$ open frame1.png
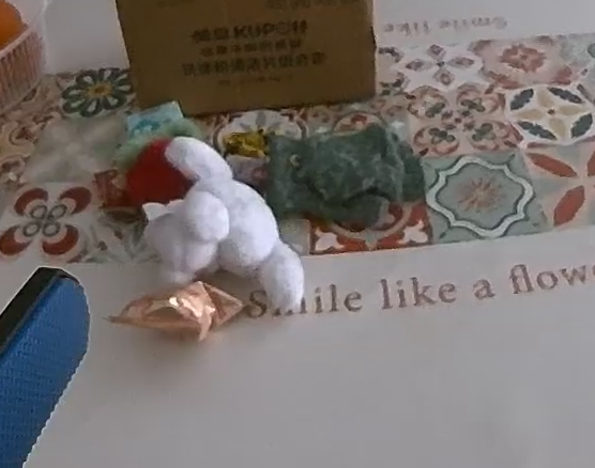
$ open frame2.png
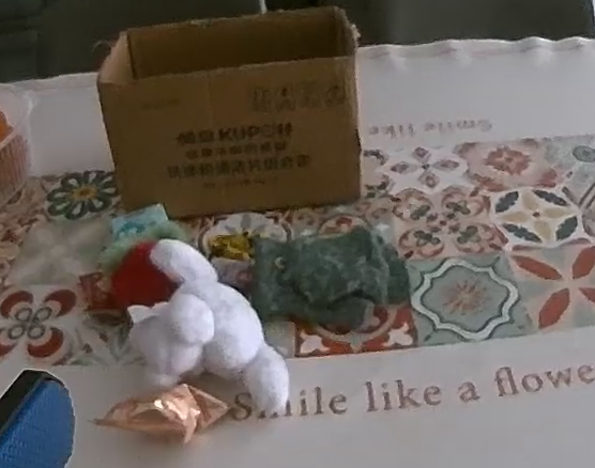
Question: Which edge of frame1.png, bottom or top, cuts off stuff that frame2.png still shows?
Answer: top

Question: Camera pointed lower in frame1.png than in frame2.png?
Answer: yes

